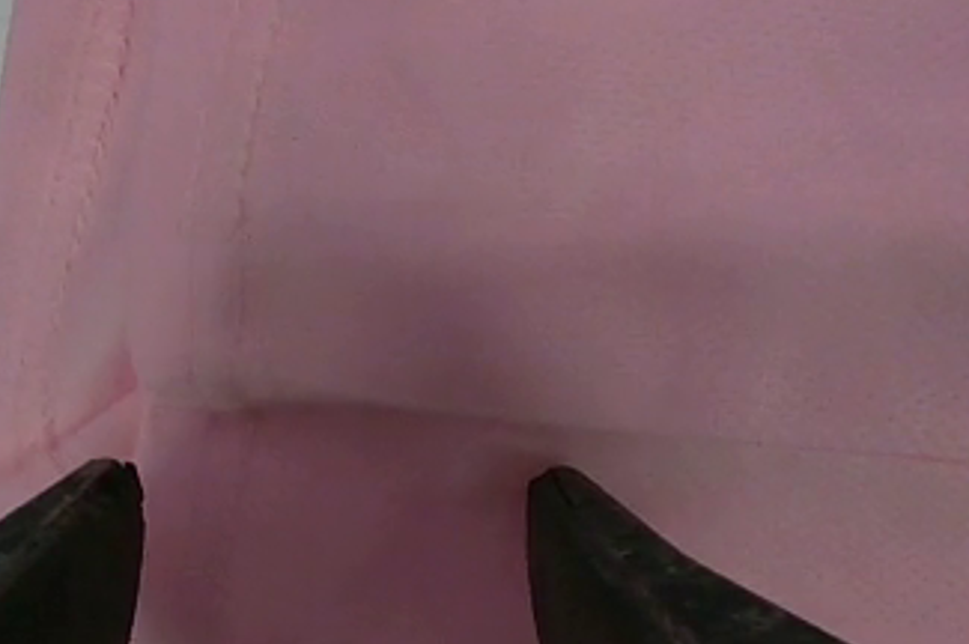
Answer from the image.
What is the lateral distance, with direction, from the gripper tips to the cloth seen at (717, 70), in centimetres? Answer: 4.7 centimeters right
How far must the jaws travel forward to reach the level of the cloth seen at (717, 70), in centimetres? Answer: ~3.2 centimeters
